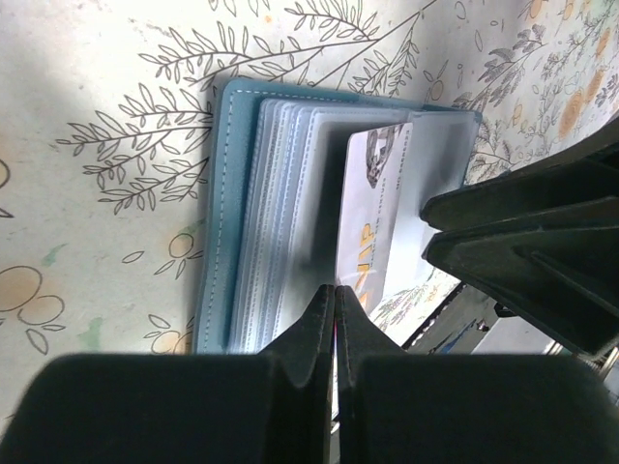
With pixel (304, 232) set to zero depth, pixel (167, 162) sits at -1 in.
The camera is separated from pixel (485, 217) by 7 in.
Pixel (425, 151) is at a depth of 7 in.
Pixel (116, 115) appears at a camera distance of 4 in.
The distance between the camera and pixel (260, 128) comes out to 5 in.
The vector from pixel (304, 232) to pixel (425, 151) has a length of 3 in.
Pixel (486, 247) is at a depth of 6 in.
